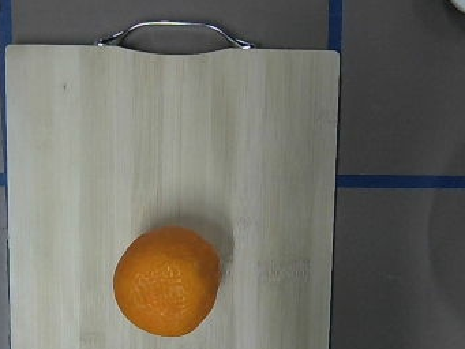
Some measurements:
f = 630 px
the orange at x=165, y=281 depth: 41 cm
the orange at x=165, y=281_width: 7 cm
